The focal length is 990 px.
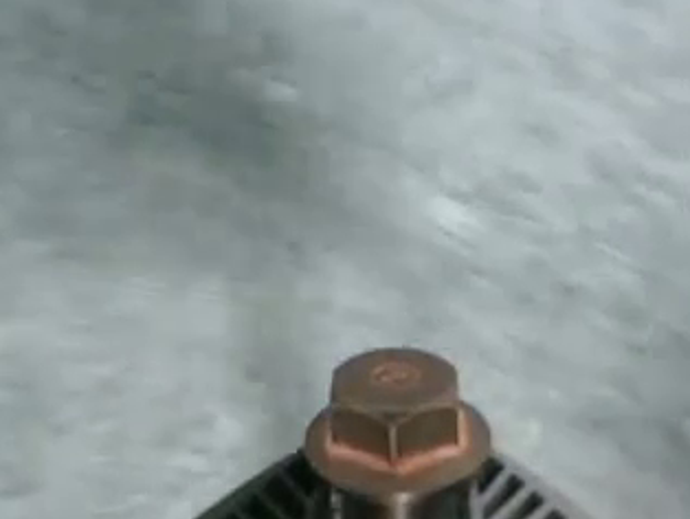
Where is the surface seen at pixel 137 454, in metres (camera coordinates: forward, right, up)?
(0.184, -0.038, -0.036)

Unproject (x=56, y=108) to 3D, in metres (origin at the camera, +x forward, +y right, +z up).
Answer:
(0.188, -0.053, 0.028)

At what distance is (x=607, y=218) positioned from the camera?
0.18 m

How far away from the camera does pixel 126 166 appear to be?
187mm

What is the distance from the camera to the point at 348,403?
4.42 inches

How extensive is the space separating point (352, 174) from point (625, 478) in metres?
0.07

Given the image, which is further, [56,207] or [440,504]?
[56,207]

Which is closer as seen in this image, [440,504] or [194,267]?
[440,504]

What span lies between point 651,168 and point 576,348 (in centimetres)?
3.6

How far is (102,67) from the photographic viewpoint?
188 mm

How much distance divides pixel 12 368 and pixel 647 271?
0.12m

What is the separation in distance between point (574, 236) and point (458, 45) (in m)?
0.04

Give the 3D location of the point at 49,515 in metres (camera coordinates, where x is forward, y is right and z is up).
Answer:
(0.185, -0.054, -0.047)

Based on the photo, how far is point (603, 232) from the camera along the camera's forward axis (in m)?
0.18

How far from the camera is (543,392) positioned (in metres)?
0.18

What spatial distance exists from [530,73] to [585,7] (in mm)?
16

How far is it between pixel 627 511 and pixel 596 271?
4.4 cm

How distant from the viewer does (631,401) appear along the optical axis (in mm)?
178

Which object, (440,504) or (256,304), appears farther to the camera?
(256,304)

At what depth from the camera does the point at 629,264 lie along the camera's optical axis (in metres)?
0.18

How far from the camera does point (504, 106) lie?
0.18 metres
